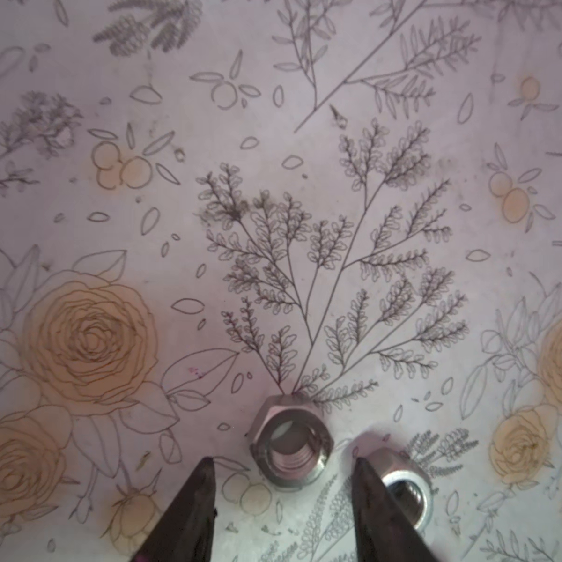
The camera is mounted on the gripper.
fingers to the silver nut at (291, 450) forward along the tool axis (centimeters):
0.8
